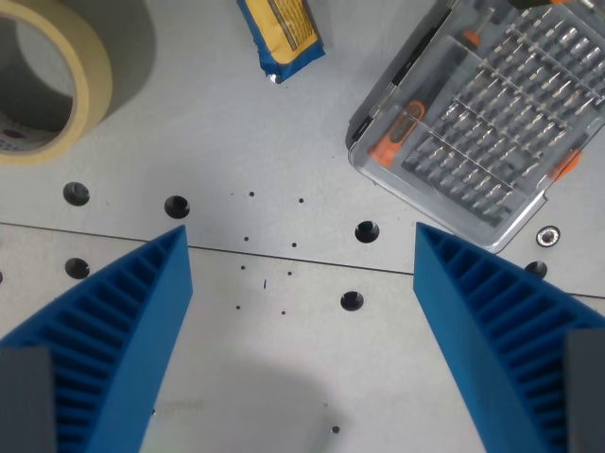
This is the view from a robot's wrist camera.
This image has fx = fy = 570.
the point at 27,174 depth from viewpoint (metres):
0.399
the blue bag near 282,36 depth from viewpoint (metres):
0.337
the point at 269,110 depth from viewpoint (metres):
0.383
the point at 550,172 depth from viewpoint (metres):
0.383
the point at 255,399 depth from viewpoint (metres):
0.485
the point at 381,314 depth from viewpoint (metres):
0.453
